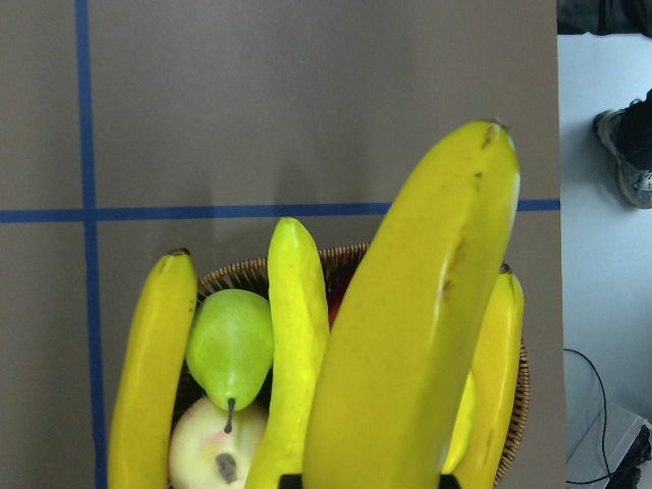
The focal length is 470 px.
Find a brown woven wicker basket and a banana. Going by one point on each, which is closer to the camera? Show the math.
Brown woven wicker basket: at (248, 274), depth ~ 36.1 cm
Banana: at (161, 321), depth ~ 30.8 cm
Compare the depths: 30.8 < 36.1
Answer: banana
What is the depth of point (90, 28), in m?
0.379
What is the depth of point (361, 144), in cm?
40.3
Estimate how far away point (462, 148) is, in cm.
14.1
